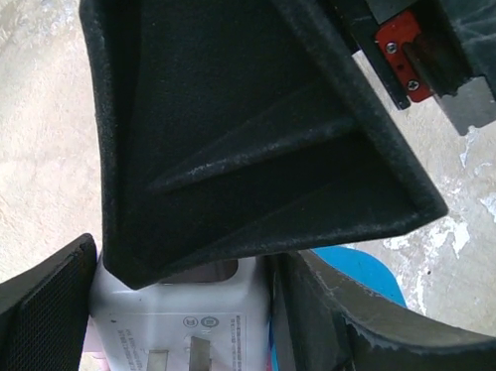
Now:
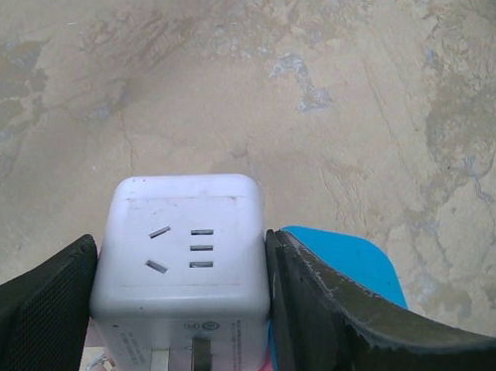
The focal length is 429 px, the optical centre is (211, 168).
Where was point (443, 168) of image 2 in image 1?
hidden
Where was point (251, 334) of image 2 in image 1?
moved
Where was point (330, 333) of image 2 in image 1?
on the gripper
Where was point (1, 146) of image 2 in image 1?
out of view
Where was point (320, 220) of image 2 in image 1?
hidden
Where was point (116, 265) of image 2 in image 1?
moved
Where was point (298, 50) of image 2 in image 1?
out of view
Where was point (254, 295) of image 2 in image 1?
moved
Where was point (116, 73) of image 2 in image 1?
out of view
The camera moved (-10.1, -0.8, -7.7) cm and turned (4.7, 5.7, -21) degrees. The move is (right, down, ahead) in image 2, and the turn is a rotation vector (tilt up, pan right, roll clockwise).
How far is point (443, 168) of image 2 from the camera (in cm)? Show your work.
Same point in image 1: hidden, so can't triangulate
Estimated depth ≈ 34.1 cm
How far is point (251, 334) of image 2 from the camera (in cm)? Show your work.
Same point in image 1: it moved, so can't triangulate
Estimated depth ≈ 13.4 cm
